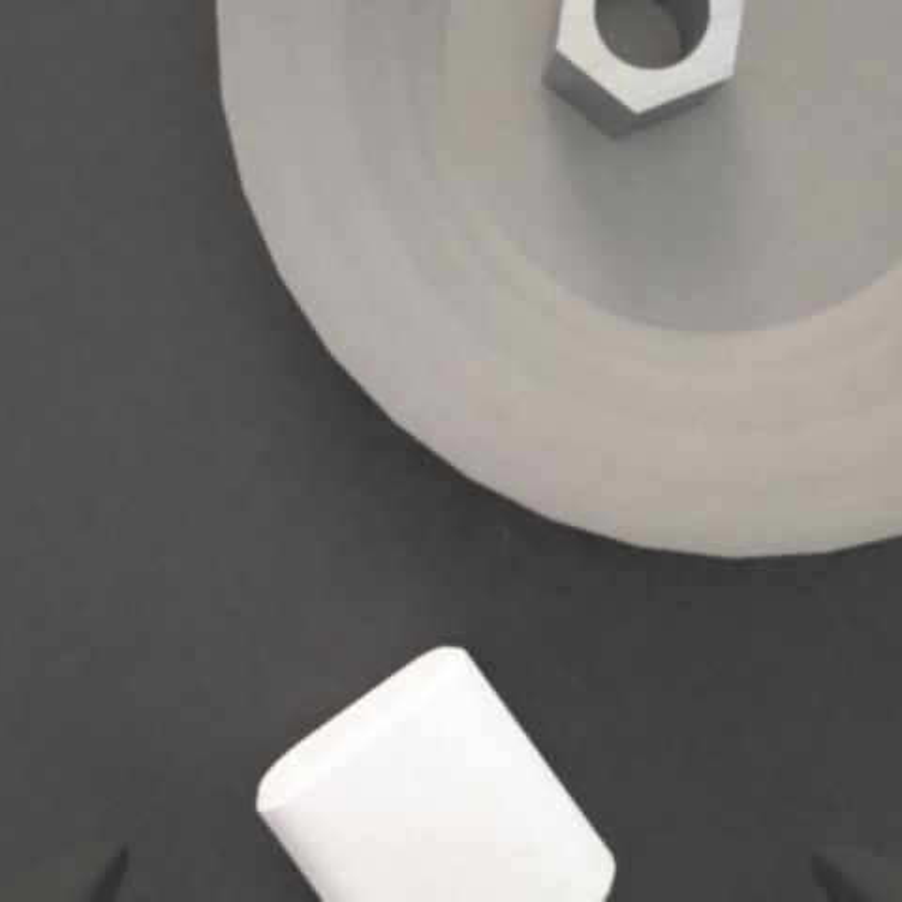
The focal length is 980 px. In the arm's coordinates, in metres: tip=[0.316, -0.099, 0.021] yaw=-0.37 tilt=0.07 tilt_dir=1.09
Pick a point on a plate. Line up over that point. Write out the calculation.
Plate: pixel (643, 269)
Spot straight below the gripper: (464, 839)
Error right in the picture ≈ 0.028 m
Error up in the picture ≈ 0.093 m
Picture right, in the arm's axes = (cos(yaw), sin(yaw)) = (cos(-0.37), sin(-0.37)) = (0.932, -0.362)
Picture up, in the arm's axes = (-sin(yaw), cos(yaw)) = (0.362, 0.932)
Move = error right · picture right + error up · picture up = 0.028 · (0.932, -0.362) + 0.093 · (0.362, 0.932) = (0.060, 0.077) m
New position = tip + move = (0.316, -0.099) + (0.060, 0.077) = (0.376, -0.022) m
Distance to move = √(0.060² + 0.077²) = 0.098 m
Lined up before moving (within 0.02 m)? 0.098 ≥ 0.02, so no
